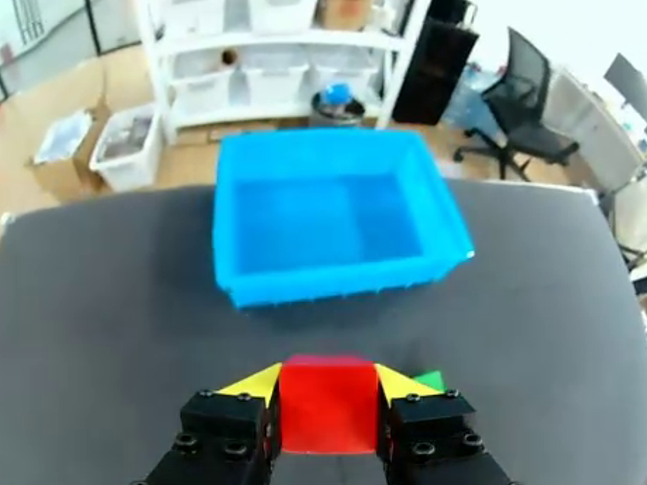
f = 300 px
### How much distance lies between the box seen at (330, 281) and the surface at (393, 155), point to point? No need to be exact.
I get 0.19 m.

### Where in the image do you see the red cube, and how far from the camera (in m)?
(327, 402), 0.09 m

